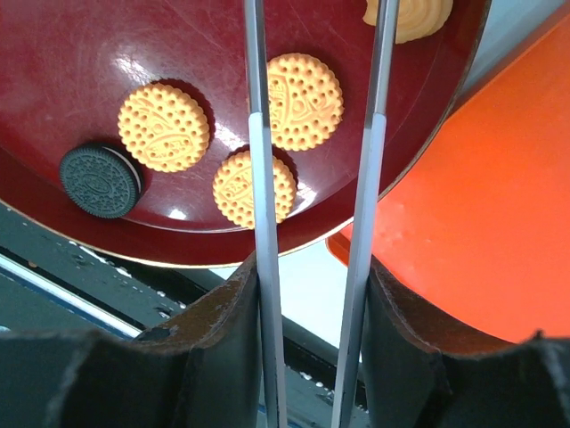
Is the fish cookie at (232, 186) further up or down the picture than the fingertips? Up.
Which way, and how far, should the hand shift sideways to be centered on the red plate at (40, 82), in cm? 14.9 centimeters left.
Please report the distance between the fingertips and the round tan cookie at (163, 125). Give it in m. 0.116 meters.
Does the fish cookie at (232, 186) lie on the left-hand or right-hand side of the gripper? Left.
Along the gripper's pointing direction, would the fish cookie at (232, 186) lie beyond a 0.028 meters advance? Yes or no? Yes.
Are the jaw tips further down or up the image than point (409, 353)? Up.
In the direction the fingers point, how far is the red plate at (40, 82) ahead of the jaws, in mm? 106 millimeters.
